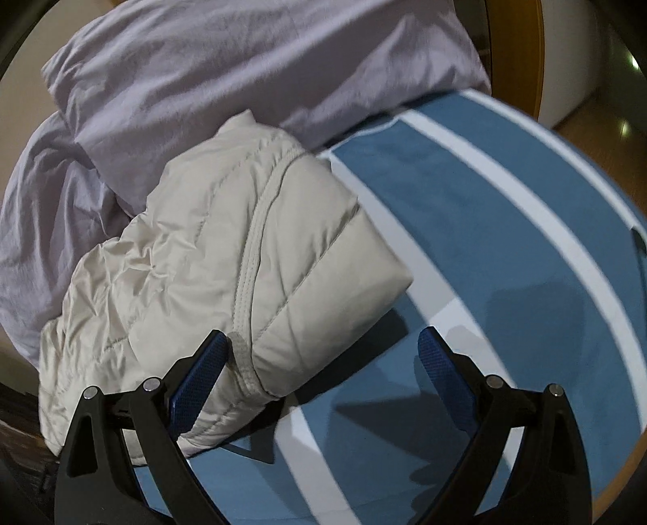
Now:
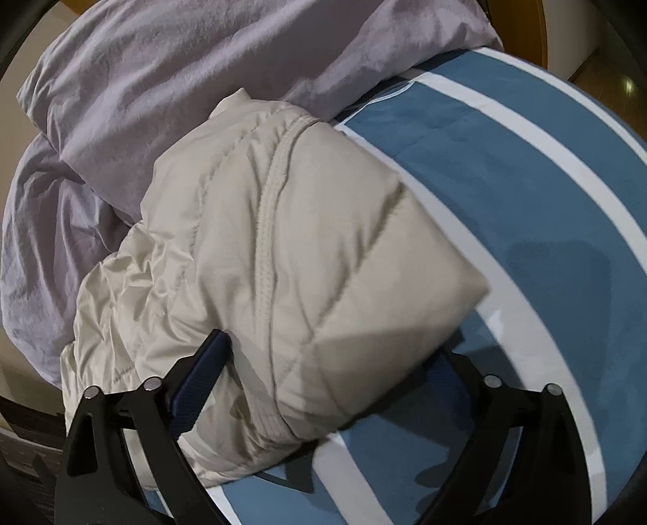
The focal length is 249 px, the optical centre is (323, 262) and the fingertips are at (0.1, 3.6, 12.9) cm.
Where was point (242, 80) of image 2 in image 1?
[250, 102]
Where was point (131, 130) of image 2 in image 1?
[149, 130]
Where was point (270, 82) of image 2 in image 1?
[274, 107]
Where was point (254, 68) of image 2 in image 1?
[262, 94]
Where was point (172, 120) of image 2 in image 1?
[186, 128]
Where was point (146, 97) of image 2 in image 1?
[167, 103]
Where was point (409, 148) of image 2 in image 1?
[381, 177]
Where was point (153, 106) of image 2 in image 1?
[173, 113]
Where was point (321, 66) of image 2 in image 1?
[318, 98]
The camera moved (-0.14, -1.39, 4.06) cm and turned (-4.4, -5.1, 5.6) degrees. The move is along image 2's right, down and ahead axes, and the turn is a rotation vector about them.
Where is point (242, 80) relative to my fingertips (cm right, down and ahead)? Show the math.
Match in image 1: (250, 102)
Lens distortion: too large to triangulate
Depth ≈ 18.3 cm
Right of the camera ≈ -7.9 cm
Down from the camera ≈ -17.6 cm
Offset = (right, down, depth) - fingertips = (-7.9, -17.6, 18.3) - (0.1, 3.6, 12.9) = (-8.0, -21.2, 5.4) cm
Would closing now pinch that exact spot? no
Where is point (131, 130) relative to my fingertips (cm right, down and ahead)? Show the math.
Match in image 1: (149, 130)
Lens distortion: too large to triangulate
Depth ≈ 16.8 cm
Right of the camera ≈ -19.5 cm
Down from the camera ≈ -13.4 cm
Offset = (right, down, depth) - fingertips = (-19.5, -13.4, 16.8) - (0.1, 3.6, 12.9) = (-19.6, -17.0, 3.9) cm
Would closing now pinch that exact spot? no
